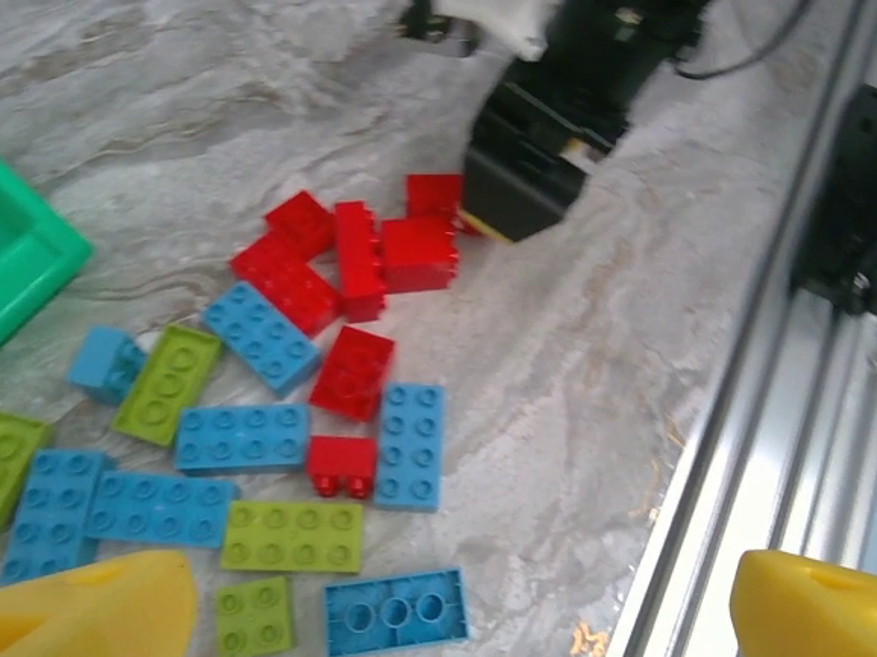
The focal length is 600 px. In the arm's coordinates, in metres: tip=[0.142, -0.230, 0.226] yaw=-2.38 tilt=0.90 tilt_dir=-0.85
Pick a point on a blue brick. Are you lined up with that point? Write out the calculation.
Blue brick: at (418, 610)
Going straight down, the gripper lands at: (440, 627)
Gap right in the picture: about -0.010 m
Gap up in the picture: about 0.007 m
Picture right, in the arm's axes = (cos(yaw), sin(yaw)) = (cos(-2.38), sin(-2.38)) = (-0.724, -0.690)
Picture up, in the arm's axes = (-sin(yaw), cos(yaw)) = (0.690, -0.724)
Move = gap right * picture right + gap up * picture up = -0.010 * (-0.724, -0.690) + 0.007 * (0.690, -0.724) = (0.012, 0.002) m
New position = tip + move = (0.142, -0.230) + (0.012, 0.002) = (0.154, -0.228) m
Distance to move = sqrt(0.012^2 + 0.002^2) = 0.012 m
Lined up (within 0.02 m)? 0.012 < 0.02, so yes
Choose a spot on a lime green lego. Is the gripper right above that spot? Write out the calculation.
Lime green lego: at (272, 536)
Going straight down, the gripper lands at: (440, 627)
Gap right in the picture: about -0.080 m
Gap up in the picture: about 0.039 m
Picture right, in the arm's axes = (cos(yaw), sin(yaw)) = (cos(-2.38), sin(-2.38)) = (-0.724, -0.690)
Picture up, in the arm's axes = (-sin(yaw), cos(yaw)) = (0.690, -0.724)
Move = gap right * picture right + gap up * picture up = -0.080 * (-0.724, -0.690) + 0.039 * (0.690, -0.724) = (0.085, 0.027) m
New position = tip + move = (0.142, -0.230) + (0.085, 0.027) = (0.227, -0.203) m
Distance to move = sqrt(0.085^2 + 0.027^2) = 0.089 m
Lined up (within 0.02 m)? 0.089 >= 0.02, so no
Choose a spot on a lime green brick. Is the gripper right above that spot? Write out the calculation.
Lime green brick: at (170, 380)
Going straight down, the gripper lands at: (440, 627)
Gap right in the picture: about -0.147 m
Gap up in the picture: about 0.121 m
Picture right, in the arm's axes = (cos(yaw), sin(yaw)) = (cos(-2.38), sin(-2.38)) = (-0.724, -0.690)
Picture up, in the arm's axes = (-sin(yaw), cos(yaw)) = (0.690, -0.724)
Move = gap right * picture right + gap up * picture up = -0.147 * (-0.724, -0.690) + 0.121 * (0.690, -0.724) = (0.190, 0.014) m
New position = tip + move = (0.142, -0.230) + (0.190, 0.014) = (0.332, -0.216) m
Distance to move = sqrt(0.190^2 + 0.014^2) = 0.191 m
Lined up (within 0.02 m)? 0.191 >= 0.02, so no
